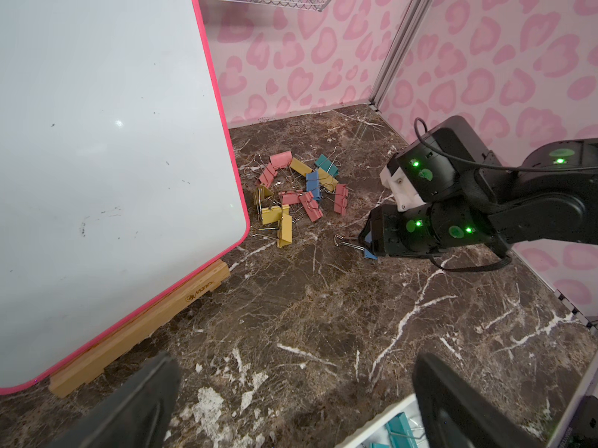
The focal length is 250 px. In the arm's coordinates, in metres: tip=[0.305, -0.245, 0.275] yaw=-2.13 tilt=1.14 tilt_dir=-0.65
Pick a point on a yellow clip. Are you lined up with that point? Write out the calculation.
Yellow clip: at (327, 181)
Where the gripper would land if lowered straight down: (252, 411)
Gap right in the picture: about 0.112 m
Gap up in the picture: about 0.357 m
Picture right, in the arm's axes = (cos(yaw), sin(yaw)) = (cos(-2.13), sin(-2.13)) = (-0.531, -0.848)
Picture up, in the arm's axes = (-sin(yaw), cos(yaw)) = (0.848, -0.531)
Move = gap right * picture right + gap up * picture up = 0.112 * (-0.531, -0.848) + 0.357 * (0.848, -0.531) = (0.243, -0.285) m
Goal = tip + move = (0.305, -0.245) + (0.243, -0.285) = (0.548, -0.530) m
Length of the move = sqrt(0.243^2 + (-0.285)^2) = 0.375 m
Lined up (within 0.02 m)? 0.375 >= 0.02, so no
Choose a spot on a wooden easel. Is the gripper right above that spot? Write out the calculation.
Wooden easel: at (86, 367)
Where the gripper would land if lowered straight down: (252, 411)
Gap right in the picture: about -0.164 m
Gap up in the picture: about 0.026 m
Picture right, in the arm's axes = (cos(yaw), sin(yaw)) = (cos(-2.13), sin(-2.13)) = (-0.531, -0.848)
Picture up, in the arm's axes = (-sin(yaw), cos(yaw)) = (0.848, -0.531)
Move = gap right * picture right + gap up * picture up = -0.164 * (-0.531, -0.848) + 0.026 * (0.848, -0.531) = (0.109, 0.125) m
Goal = tip + move = (0.305, -0.245) + (0.109, 0.125) = (0.414, -0.120) m
Length of the move = sqrt(0.109^2 + 0.125^2) = 0.166 m
Lined up (within 0.02 m)? 0.166 >= 0.02, so no
